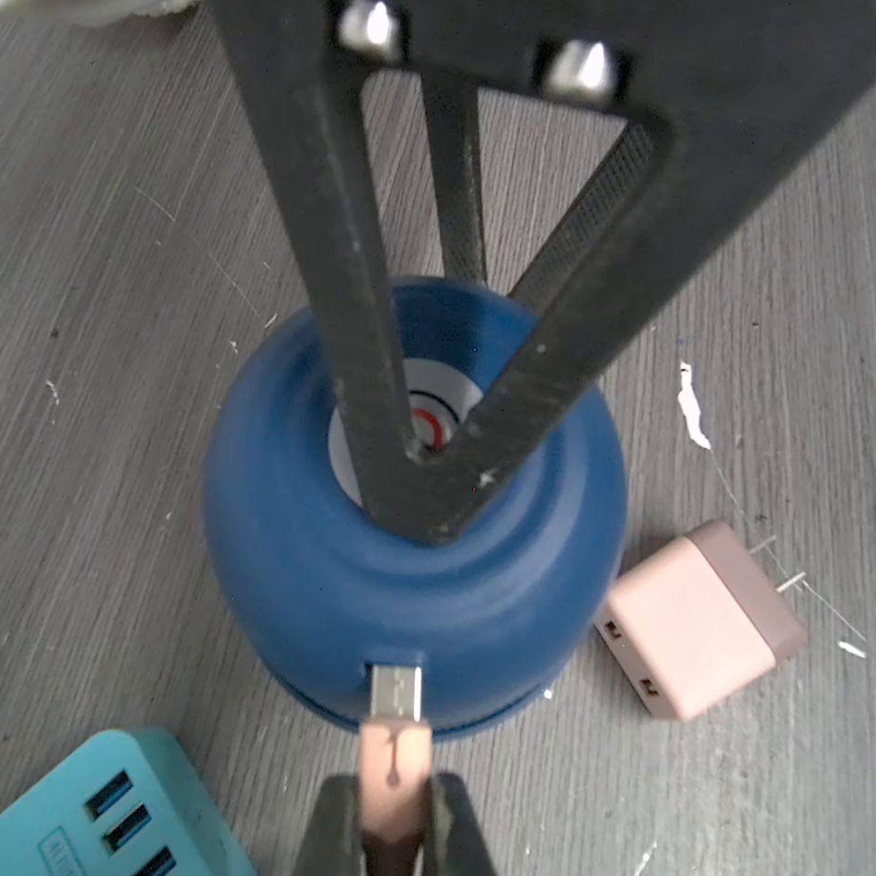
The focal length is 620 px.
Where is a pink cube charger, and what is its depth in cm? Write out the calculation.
Location: (698, 628)
Edge pixels: (622, 668), (768, 575)
Size in pixels = √((768 − 622)² + (668 − 575)²) = 173 px
True size ≈ 5.0 cm
Distance from the camera = focal length × true size ÷ size in pixels = 620 × 5.0 ÷ 173 = 17.9 cm
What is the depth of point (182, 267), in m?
0.264
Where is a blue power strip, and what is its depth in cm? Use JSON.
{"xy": [109, 869], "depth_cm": 15.5}
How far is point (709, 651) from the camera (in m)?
0.177
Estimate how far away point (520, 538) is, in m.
0.097
